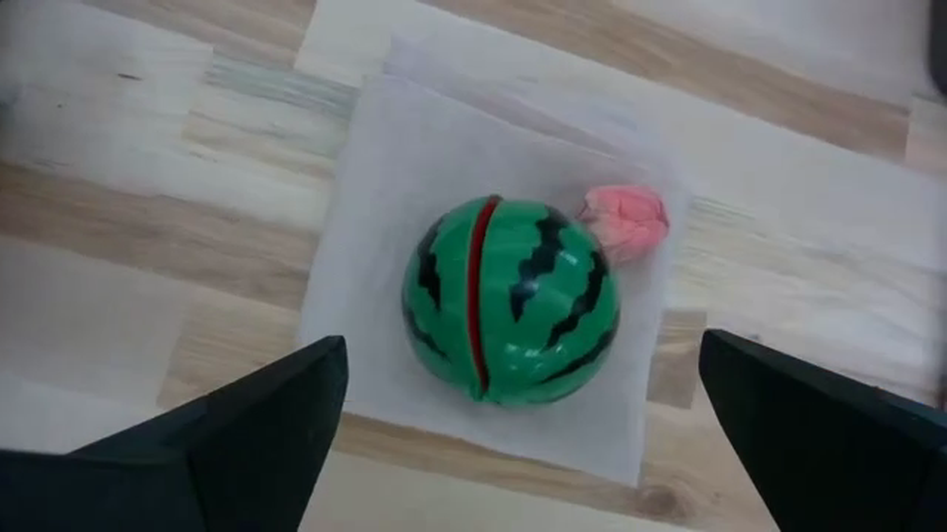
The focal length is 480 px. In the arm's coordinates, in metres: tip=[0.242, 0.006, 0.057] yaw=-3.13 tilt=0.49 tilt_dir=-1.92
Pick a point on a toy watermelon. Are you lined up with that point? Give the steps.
Toy watermelon: at (508, 300)
Going straight down, the gripper lands at: (516, 352)
Error right in the picture ≈ -0.003 m
Error up in the picture ≈ 0.013 m
Picture right, in the arm's axes = (cos(yaw), sin(yaw)) = (cos(-3.13), sin(-3.13)) = (-1.000, -0.012)
Picture up, in the arm's axes = (-sin(yaw), cos(yaw)) = (0.012, -1.000)
Move = error right × picture right + error up × picture up = -0.003 × (-1.000, -0.012) + 0.013 × (0.012, -1.000) = (0.003, -0.013) m
Goal = tip + move = (0.242, 0.006) + (0.003, -0.013) = (0.245, -0.007) m
Distance to move = √(0.003² + (-0.013)²) = 0.013 m
Lined up (within 0.02 m)? 0.013 < 0.02, so yes
